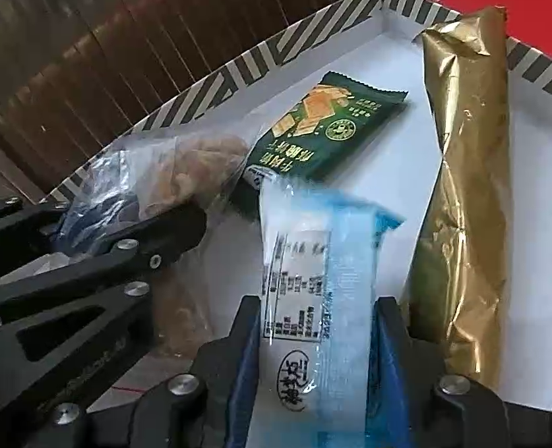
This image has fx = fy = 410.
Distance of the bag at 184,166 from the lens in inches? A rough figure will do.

It's about 6 in away.

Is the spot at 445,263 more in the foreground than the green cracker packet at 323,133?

yes

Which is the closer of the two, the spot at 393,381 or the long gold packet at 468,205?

The spot at 393,381 is nearer the lens.

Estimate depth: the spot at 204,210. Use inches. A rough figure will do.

7 in, roughly.

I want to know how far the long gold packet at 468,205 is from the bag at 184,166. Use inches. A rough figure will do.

About 4 in apart.

